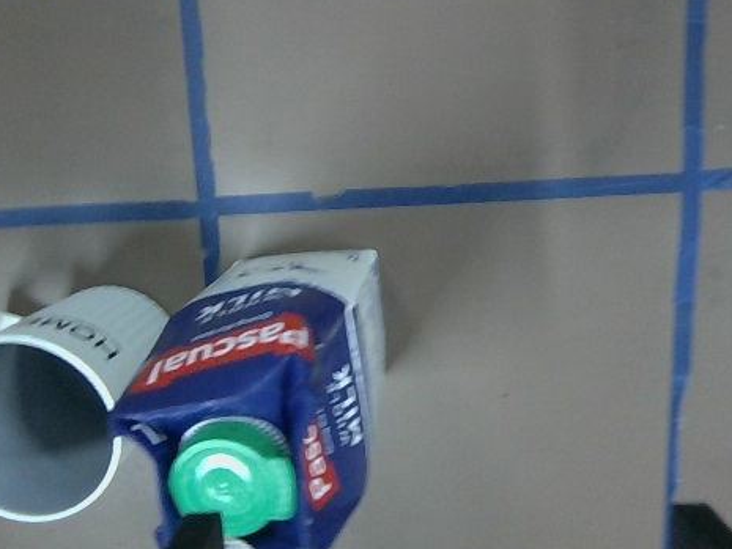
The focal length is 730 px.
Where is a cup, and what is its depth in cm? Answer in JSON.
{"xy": [14, 392], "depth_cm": 35.3}
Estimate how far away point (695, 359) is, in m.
0.383
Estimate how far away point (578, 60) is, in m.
0.353
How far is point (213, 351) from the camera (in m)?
0.217
